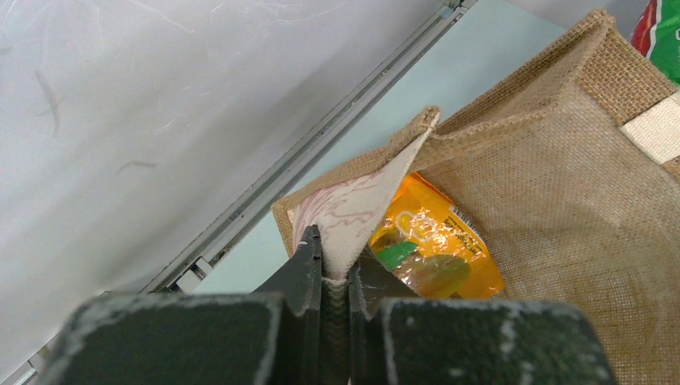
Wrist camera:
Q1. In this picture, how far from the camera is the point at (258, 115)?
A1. 405 mm

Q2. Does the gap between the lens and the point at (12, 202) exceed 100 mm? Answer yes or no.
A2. yes

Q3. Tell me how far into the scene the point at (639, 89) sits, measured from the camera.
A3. 186 mm

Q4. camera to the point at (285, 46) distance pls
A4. 371 mm

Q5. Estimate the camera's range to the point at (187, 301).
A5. 35 mm

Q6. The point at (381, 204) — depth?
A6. 111 mm

